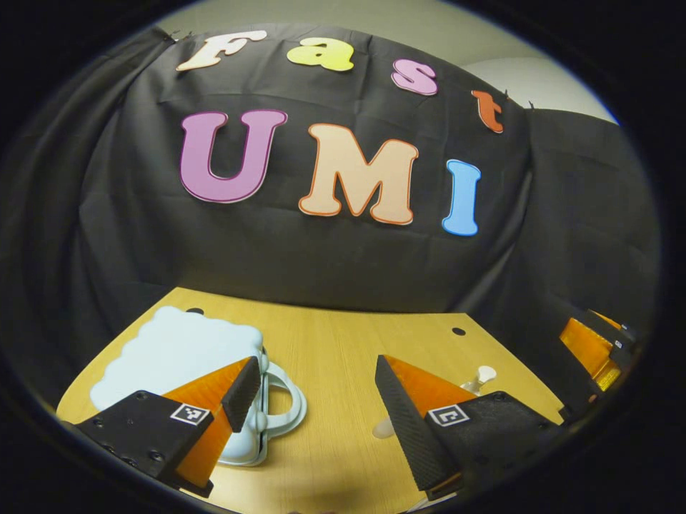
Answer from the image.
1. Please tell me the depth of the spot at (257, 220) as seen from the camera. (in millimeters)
573
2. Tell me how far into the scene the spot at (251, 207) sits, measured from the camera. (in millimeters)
556
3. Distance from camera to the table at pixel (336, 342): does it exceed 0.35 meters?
yes
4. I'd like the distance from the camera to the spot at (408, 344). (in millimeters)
574
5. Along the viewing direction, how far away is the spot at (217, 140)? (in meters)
0.472
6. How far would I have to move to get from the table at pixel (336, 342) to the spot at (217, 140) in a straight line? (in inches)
26.9
